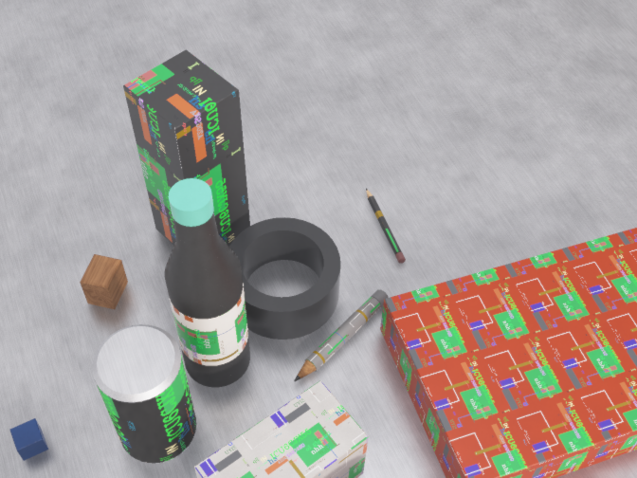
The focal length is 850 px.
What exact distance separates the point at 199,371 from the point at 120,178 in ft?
0.879

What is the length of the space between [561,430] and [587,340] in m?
0.092

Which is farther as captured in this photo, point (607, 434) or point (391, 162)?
point (391, 162)

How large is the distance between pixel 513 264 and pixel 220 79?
313 millimetres

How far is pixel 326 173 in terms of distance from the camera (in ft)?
3.000

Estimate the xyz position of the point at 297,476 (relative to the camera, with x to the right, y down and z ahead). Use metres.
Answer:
(-0.016, 0.177, 0.631)

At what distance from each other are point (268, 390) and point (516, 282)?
0.800ft

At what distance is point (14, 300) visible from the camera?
31.94 inches

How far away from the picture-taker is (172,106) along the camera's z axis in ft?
2.277

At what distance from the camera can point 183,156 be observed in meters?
0.708

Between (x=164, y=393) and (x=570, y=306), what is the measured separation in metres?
0.364

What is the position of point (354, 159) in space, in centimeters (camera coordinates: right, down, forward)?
(3.9, -8.7, 92.7)

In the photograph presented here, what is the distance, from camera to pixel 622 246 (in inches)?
31.17

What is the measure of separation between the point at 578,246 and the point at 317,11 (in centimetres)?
48.3

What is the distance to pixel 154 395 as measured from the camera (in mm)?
622

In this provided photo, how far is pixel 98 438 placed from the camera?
2.385 feet

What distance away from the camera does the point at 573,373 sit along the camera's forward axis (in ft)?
2.328

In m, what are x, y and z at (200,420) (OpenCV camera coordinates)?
(-0.103, 0.158, 0.738)

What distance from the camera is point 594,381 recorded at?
2.313 ft
